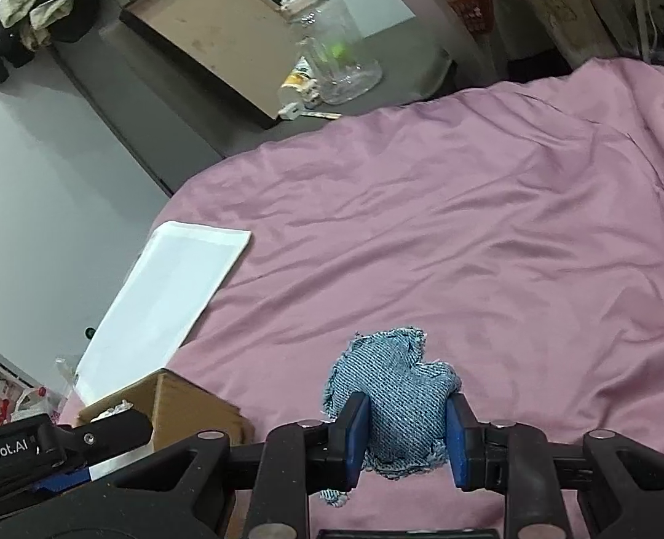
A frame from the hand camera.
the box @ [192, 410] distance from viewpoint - 30.6 cm
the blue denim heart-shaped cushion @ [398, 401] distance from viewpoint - 13.1 cm
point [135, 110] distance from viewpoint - 151.2 cm
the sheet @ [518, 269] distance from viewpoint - 33.0 cm
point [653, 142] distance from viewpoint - 32.5 cm
